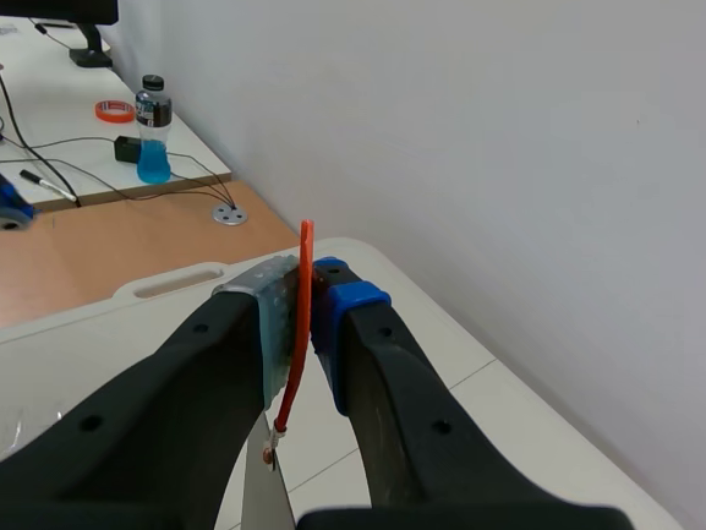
Question: Please identify which of point [534, 271] and point [356, 195] is nearest the camera.
Answer: Point [534, 271]

Question: Given point [656, 102] and point [351, 481], return the one farther from the camera.
Answer: Point [656, 102]

Question: Could you estimate how far point [171, 305] is from the camera in mm?
Answer: Roughly 517 mm

Question: How far does the camera sit from point [213, 257] in mm?
Answer: Roughly 914 mm

Question: What distance separates point [45, 306] from the camera in mm?
Answer: Roughly 742 mm

Question: Give an estimate of the distance between point [171, 305] and point [45, 306]. Use mm.
Answer: Roughly 364 mm

